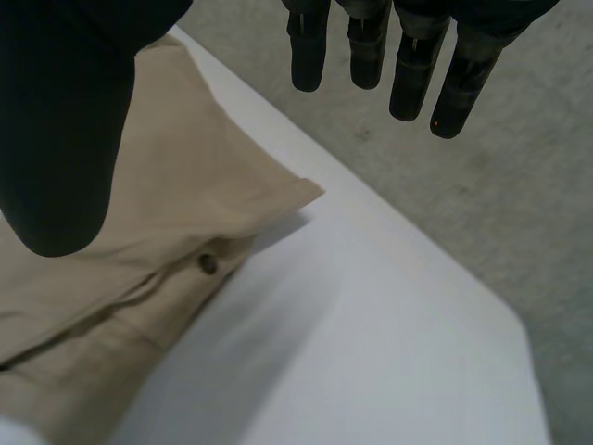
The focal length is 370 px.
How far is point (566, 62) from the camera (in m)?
0.530
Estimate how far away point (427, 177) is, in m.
0.666
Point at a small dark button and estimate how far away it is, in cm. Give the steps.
Pixel: (208, 264)
Edge pixels: (203, 254), (213, 274)
Size in pixels = sqrt((213 - 203)^2 + (274 - 254)^2) = 22 px
Physical size: about 2.0 cm
Distance from the camera = focal length * physical size / size in pixels = 370 * 2.0 / 22 = 33.6 cm
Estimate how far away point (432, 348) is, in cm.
43.1
